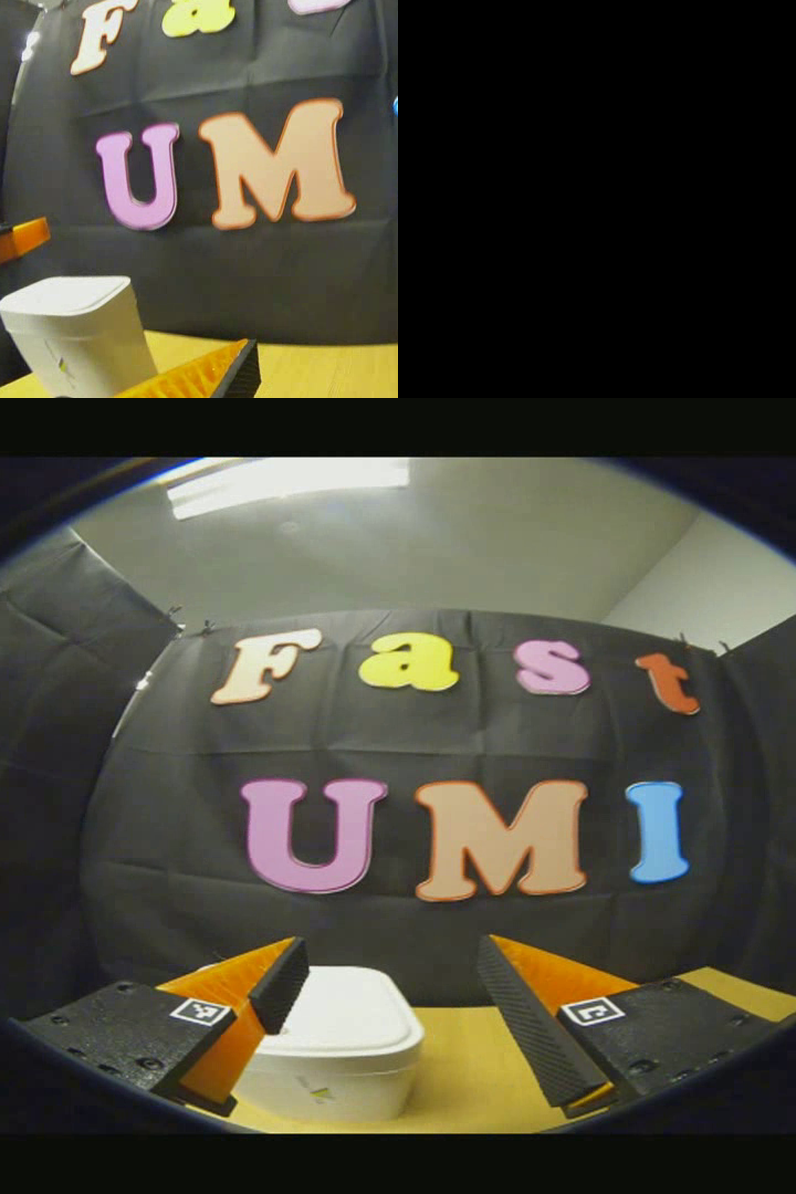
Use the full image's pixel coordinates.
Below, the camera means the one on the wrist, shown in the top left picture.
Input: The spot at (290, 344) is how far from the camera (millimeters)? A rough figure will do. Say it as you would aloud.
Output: Seven hundred eighty-five millimetres.
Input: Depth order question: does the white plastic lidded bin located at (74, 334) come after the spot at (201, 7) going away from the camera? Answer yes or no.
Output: No.
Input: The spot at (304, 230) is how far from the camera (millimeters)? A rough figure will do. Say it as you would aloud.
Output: Seven hundred sixty-four millimetres.
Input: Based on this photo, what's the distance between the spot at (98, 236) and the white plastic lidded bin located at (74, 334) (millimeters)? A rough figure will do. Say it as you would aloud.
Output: Six hundred twenty-seven millimetres.
